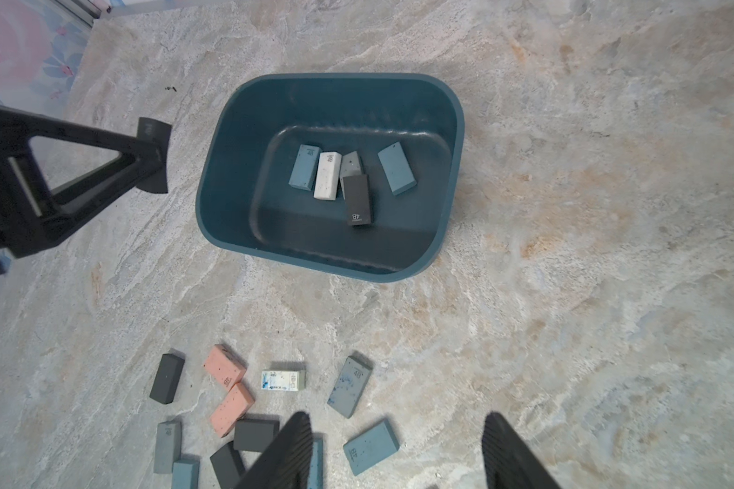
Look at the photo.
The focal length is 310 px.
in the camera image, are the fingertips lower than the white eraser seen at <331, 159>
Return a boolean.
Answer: True.
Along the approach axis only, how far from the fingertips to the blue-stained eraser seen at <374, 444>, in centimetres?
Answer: 10.8cm.
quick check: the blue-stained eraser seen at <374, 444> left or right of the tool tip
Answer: Left for the blue-stained eraser seen at <374, 444>.
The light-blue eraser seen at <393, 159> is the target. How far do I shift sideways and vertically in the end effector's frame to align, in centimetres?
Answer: You'd move 0.9cm to the left and 2.5cm up.
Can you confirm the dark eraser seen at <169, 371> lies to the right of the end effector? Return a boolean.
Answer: False
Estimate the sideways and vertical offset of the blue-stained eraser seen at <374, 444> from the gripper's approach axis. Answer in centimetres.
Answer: Go 2.3cm to the left and 16.8cm down.
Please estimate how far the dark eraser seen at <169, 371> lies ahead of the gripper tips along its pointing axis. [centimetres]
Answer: The dark eraser seen at <169, 371>: 18.6cm.
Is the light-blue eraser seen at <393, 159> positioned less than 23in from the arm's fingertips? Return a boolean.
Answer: True
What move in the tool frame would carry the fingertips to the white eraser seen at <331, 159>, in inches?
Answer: The gripper should go 2.9in to the left, 0.9in up and 10.3in forward.
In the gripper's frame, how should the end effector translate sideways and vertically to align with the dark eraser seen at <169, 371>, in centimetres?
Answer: In the end effector's frame, pointing the fingers straight at the dark eraser seen at <169, 371> calls for a shift of 25.1cm to the left and 17.2cm down.
